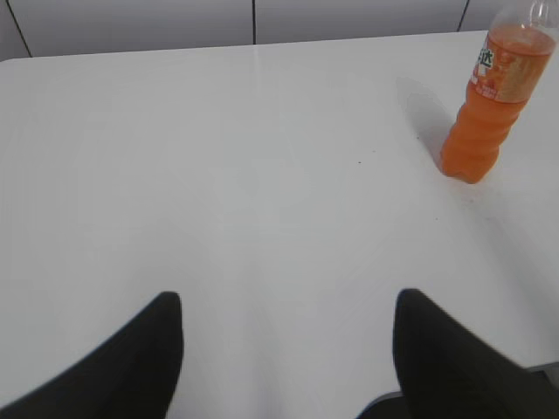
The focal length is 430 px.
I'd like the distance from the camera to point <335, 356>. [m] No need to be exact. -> About 0.36 m.
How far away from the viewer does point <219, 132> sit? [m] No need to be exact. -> About 0.56 m.
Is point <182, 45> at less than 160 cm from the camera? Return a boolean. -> True
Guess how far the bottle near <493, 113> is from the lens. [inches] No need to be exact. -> About 17 in.
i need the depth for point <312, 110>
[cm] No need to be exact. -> About 59 cm.
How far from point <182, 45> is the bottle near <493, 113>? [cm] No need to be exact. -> About 58 cm.
